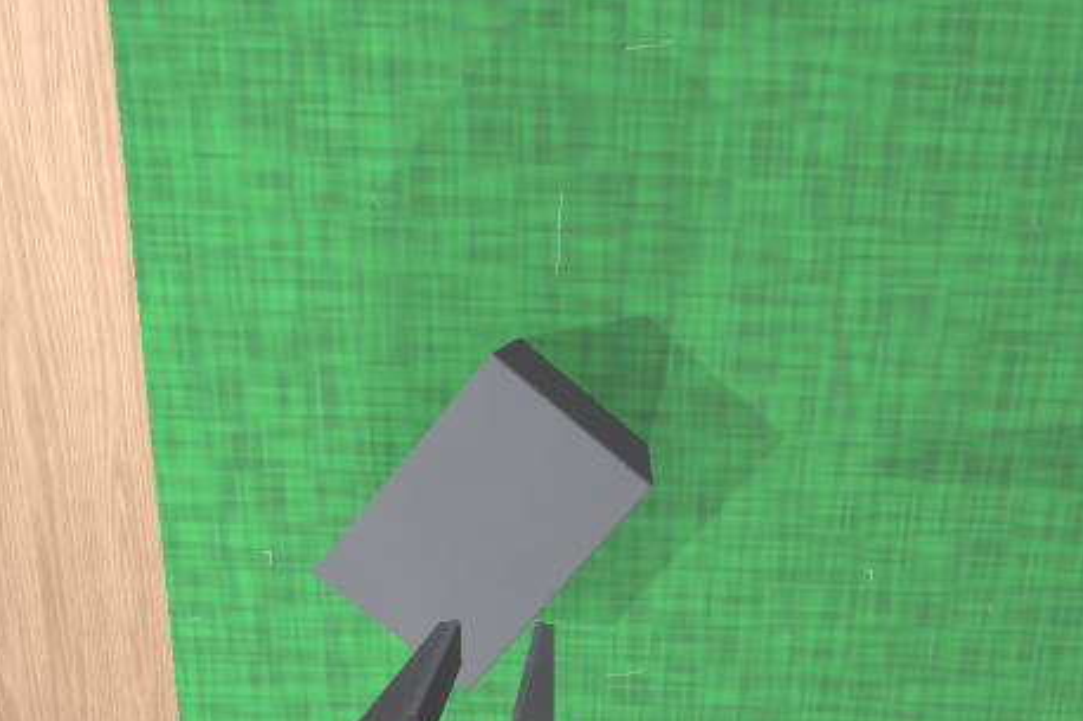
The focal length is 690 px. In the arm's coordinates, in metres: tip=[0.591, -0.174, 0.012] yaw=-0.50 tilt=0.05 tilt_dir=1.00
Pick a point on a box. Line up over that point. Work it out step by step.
Box: pixel (490, 509)
Spot straight below the gripper: (542, 519)
Gap right in the picture ≈ -0.018 m
Gap up in the picture ≈ 0.002 m
Picture right, in the arm's axes = (cos(yaw), sin(yaw)) = (cos(-0.50), sin(-0.50)) = (0.878, -0.479)
Picture up, in the arm's axes = (-sin(yaw), cos(yaw)) = (0.479, 0.878)
Move = gap right * picture right + gap up * picture up = -0.018 * (0.878, -0.479) + 0.002 * (0.479, 0.878) = (-0.015, 0.010) m
New position = tip + move = (0.591, -0.174) + (-0.015, 0.010) = (0.576, -0.164) m
Distance to move = sqrt((-0.015)^2 + 0.010^2) = 0.018 m
Lined up to begin with (within 0.02 m)? 0.018 < 0.02, so yes
